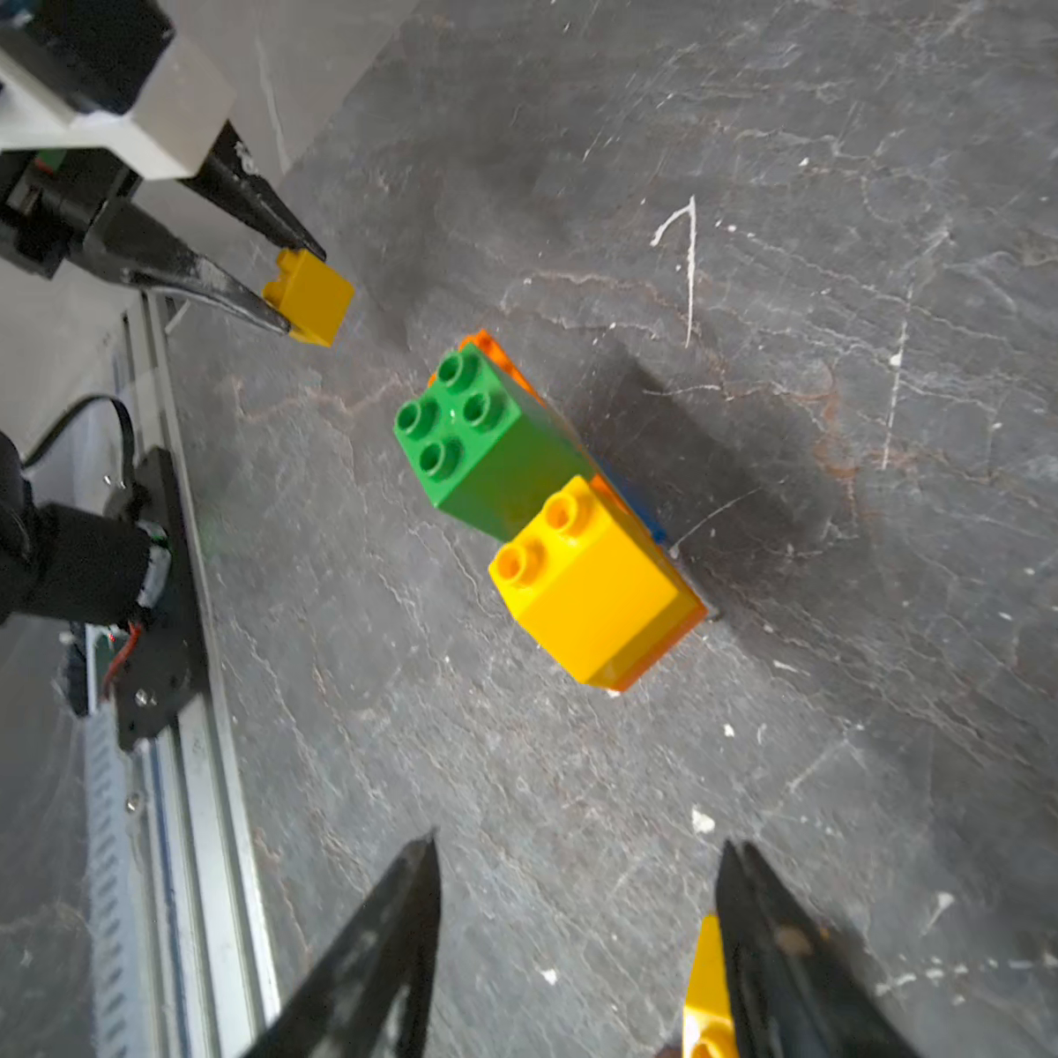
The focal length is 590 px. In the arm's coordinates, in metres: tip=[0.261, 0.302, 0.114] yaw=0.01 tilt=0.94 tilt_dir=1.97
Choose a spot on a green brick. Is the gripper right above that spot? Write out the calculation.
Green brick: at (490, 453)
Spot straight below the gripper: (748, 830)
Error right in the picture ~ -0.031 m
Error up in the picture ~ 0.081 m
Picture right, in the arm's axes = (cos(yaw), sin(yaw)) = (cos(0.01), sin(0.01)) = (1.000, 0.010)
Picture up, in the arm's axes = (-sin(yaw), cos(yaw)) = (-0.010, 1.000)
Move = error right * picture right + error up * picture up = -0.031 * (1.000, 0.010) + 0.081 * (-0.010, 1.000) = (-0.032, 0.081) m
New position = tip + move = (0.261, 0.302) + (-0.032, 0.081) = (0.229, 0.383) m
Length of the move = sqrt((-0.032)**2 + 0.081**2) = 0.087 m
Lined up (within 0.02 m)? 0.087 >= 0.02, so no
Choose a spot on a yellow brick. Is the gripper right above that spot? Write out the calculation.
Yellow brick: at (309, 292)
Spot straight below the gripper: (748, 830)
Error right in the picture ~ -0.174 m
Error up in the picture ~ 0.214 m
Picture right, in the arm's axes = (cos(yaw), sin(yaw)) = (cos(0.01), sin(0.01)) = (1.000, 0.010)
Picture up, in the arm's axes = (-sin(yaw), cos(yaw)) = (-0.010, 1.000)
Move = error right * picture right + error up * picture up = -0.174 * (1.000, 0.010) + 0.214 * (-0.010, 1.000) = (-0.176, 0.212) m
New position = tip + move = (0.261, 0.302) + (-0.176, 0.212) = (0.085, 0.514) m
Length of the move = sqrt((-0.176)**2 + 0.212**2) = 0.276 m
Lined up (within 0.02 m)? 0.276 >= 0.02, so no
